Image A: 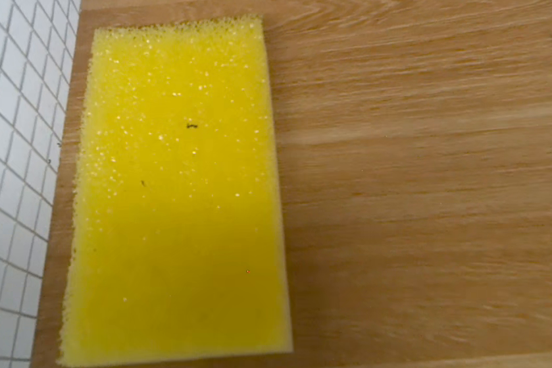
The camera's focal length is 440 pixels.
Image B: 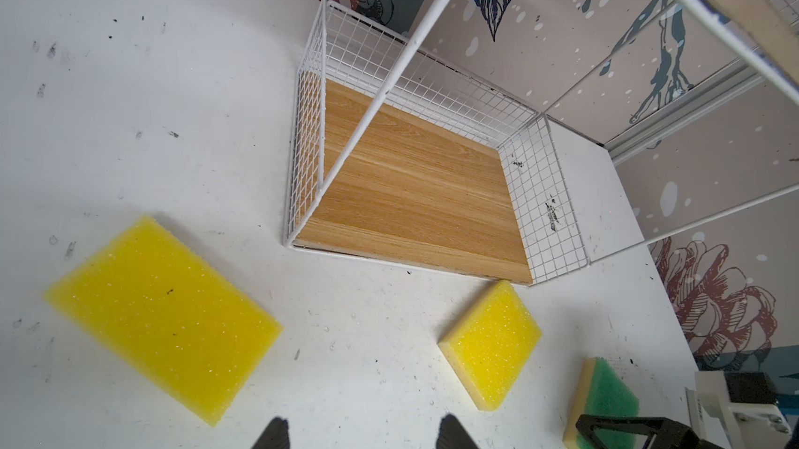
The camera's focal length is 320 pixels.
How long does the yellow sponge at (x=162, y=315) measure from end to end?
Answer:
11.3 cm
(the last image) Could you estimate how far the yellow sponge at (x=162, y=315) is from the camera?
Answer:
19.0 cm
